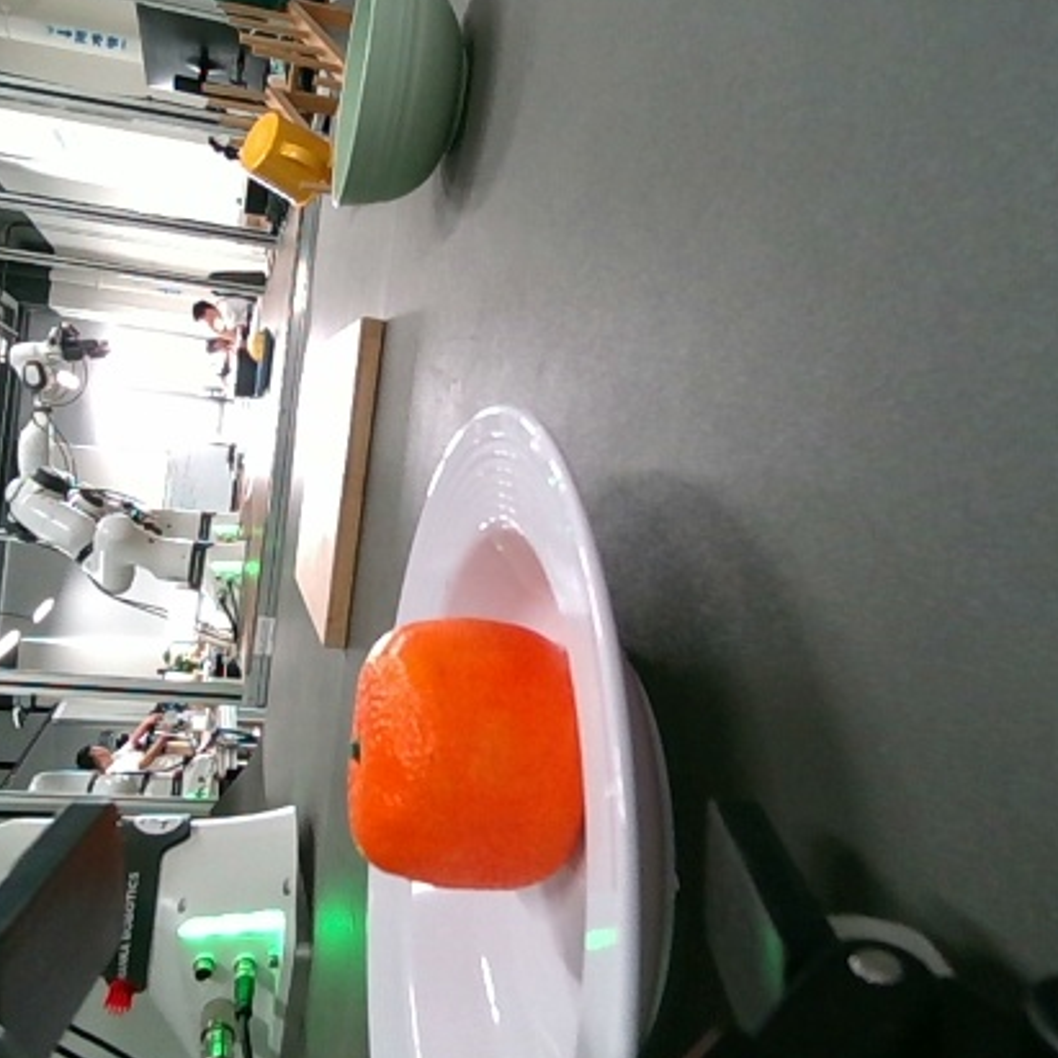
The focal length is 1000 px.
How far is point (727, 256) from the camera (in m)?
0.217
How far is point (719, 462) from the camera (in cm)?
21.1
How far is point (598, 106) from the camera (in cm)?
31.0
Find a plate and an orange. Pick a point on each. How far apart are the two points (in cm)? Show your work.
Plate: at (508, 992), depth: about 26.7 cm
Orange: at (467, 791), depth: about 22.2 cm
Offset across the image: about 6.9 cm
Depth offset = 26.7 - 22.2 = 4.5 cm
Straight-line distance = sqrt(offset across the image^2 + depth offset^2) = sqrt(6.9^2 + 4.5^2) = 8.2 cm
